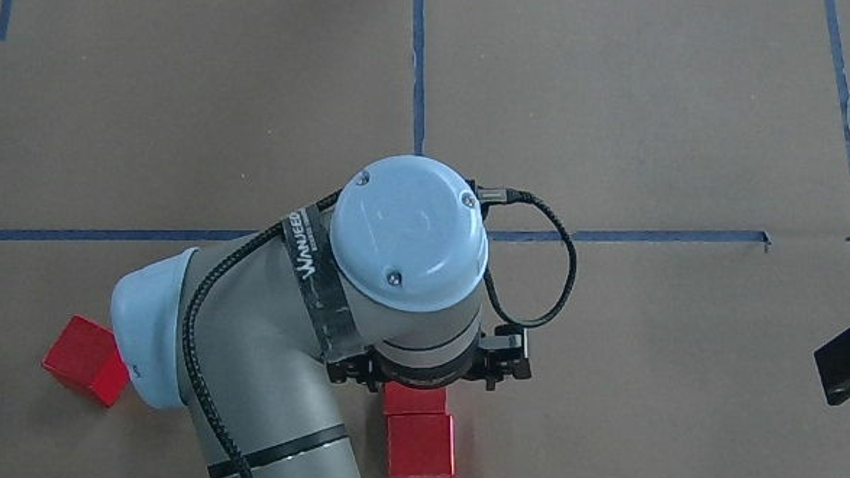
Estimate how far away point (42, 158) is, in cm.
92.4
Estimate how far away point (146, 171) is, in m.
0.924
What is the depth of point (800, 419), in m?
0.843
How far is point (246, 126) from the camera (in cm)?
93.6
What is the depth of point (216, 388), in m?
0.507
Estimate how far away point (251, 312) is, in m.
0.505
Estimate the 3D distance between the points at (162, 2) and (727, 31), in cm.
54.8
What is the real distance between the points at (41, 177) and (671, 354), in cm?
58.1
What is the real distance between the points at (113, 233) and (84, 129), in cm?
11.3
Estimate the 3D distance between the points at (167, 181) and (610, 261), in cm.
40.5
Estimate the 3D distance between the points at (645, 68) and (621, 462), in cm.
39.0
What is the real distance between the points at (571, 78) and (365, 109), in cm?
19.8
